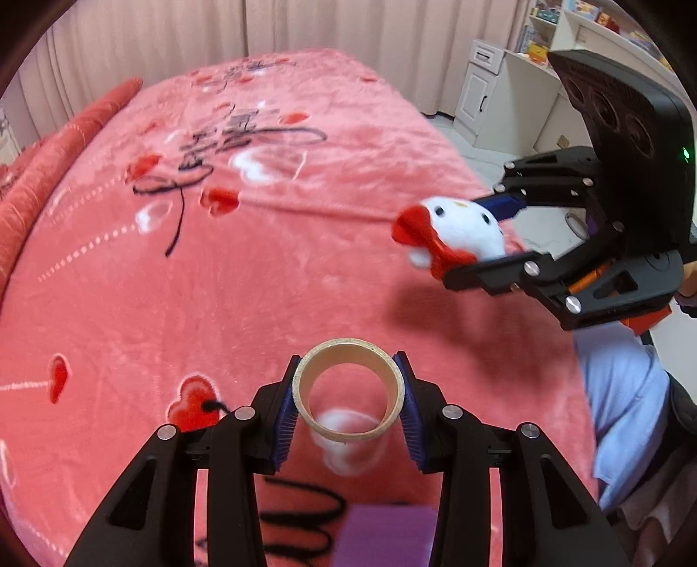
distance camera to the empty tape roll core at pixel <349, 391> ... 17.7 cm
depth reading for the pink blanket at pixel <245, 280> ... 21.7 cm
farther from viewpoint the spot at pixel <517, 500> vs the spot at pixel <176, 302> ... the spot at pixel <176, 302>
